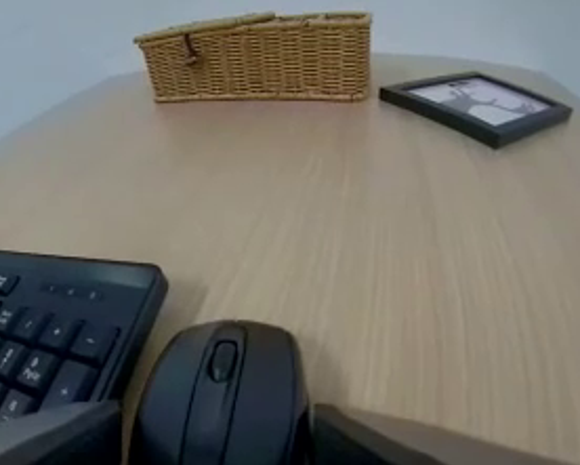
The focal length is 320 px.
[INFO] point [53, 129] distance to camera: 15.8 in
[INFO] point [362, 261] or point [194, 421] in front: point [194, 421]
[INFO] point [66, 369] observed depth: 3.7 in
